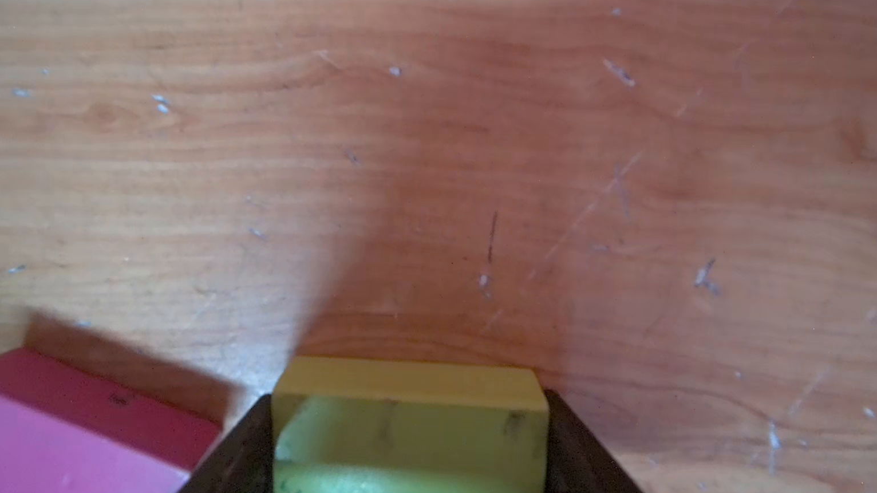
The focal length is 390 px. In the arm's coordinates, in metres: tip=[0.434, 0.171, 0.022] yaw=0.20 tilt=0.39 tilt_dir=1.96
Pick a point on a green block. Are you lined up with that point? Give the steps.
Green block: pixel (406, 489)
Where the gripper would land: (413, 417)
Offset right in the picture ≈ 0.000 m
Offset up in the picture ≈ -0.006 m
Picture right, in the arm's axes = (cos(yaw), sin(yaw)) = (cos(0.20), sin(0.20)) = (0.980, 0.199)
Picture up, in the arm's axes = (-sin(yaw), cos(yaw)) = (-0.199, 0.980)
Move = offset right × picture right + offset up × picture up = 0.000 × (0.980, 0.199) + (-0.006) × (-0.199, 0.980) = (0.001, -0.006) m
Target = tip + move = (0.434, 0.171) + (0.001, -0.006) = (0.435, 0.165) m
Distance to move = √(0.001² + (-0.006)²) = 0.006 m
Lined up (within 0.02 m)? 0.006 < 0.02, so yes
